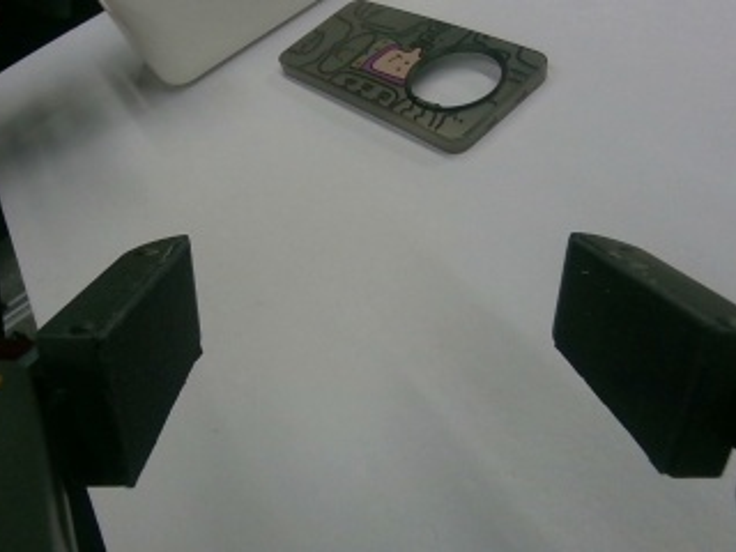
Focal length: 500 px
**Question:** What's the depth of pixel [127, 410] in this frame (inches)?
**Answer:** around 2.8 inches

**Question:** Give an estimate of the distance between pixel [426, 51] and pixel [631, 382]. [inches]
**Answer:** around 10.2 inches

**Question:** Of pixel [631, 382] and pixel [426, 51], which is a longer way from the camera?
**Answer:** pixel [426, 51]

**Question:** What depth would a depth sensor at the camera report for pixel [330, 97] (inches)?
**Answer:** around 12.5 inches

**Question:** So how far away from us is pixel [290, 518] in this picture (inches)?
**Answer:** around 7.0 inches

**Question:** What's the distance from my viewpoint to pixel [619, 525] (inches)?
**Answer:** around 6.1 inches

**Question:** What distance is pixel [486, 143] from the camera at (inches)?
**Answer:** around 10.3 inches

